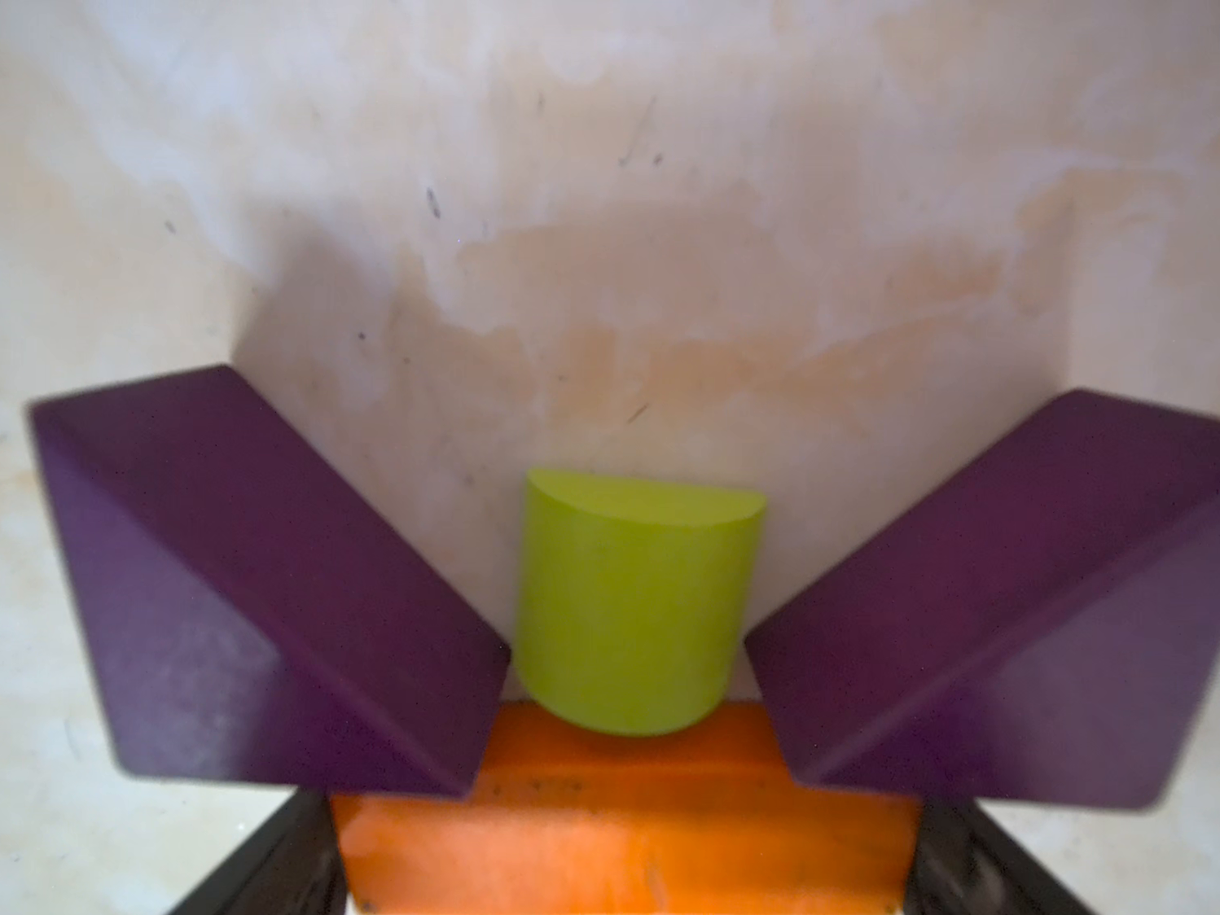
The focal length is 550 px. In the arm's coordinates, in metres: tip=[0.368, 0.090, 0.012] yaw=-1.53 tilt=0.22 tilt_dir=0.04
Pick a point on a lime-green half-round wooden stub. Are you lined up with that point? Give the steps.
Lime-green half-round wooden stub: pixel (626, 599)
Where the gripper would land: (601, 796)
Offset right in the picture ≈ 0.003 m
Offset up in the picture ≈ 0.042 m
Picture right, in the arm's axes = (cos(yaw), sin(yaw)) = (cos(-1.53), sin(-1.53)) = (0.041, -0.999)
Picture up, in the arm's axes = (-sin(yaw), cos(yaw)) = (0.999, 0.041)
Move = offset right · picture right + offset up · picture up = 0.003 · (0.041, -0.999) + 0.042 · (0.999, 0.041) = (0.042, -0.001) m
New position = tip + move = (0.368, 0.090) + (0.042, -0.001) = (0.410, 0.089) m
Length of the move = √(0.042² + (-0.001)²) = 0.042 m
Lined up (within 0.02 m)? 0.042 ≥ 0.02, so no
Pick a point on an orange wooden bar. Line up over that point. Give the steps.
Orange wooden bar: pixel (620, 847)
Where the gripper would land: (601, 796)
Offset right in the picture ≈ 0.003 m
Offset up in the picture ≈ 0.003 m
Picture right, in the arm's axes = (cos(yaw), sin(yaw)) = (cos(-1.53), sin(-1.53)) = (0.041, -0.999)
Picture up, in the arm's axes = (-sin(yaw), cos(yaw)) = (0.999, 0.041)
Move = offset right · picture right + offset up · picture up = 0.003 · (0.041, -0.999) + 0.003 · (0.999, 0.041) = (0.003, -0.003) m
New position = tip + move = (0.368, 0.090) + (0.003, -0.003) = (0.371, 0.087) m
Length of the move = √(0.003² + (-0.003)²) = 0.004 m
Lined up before the move (within 0.02 m)? 0.004 < 0.02, so yes
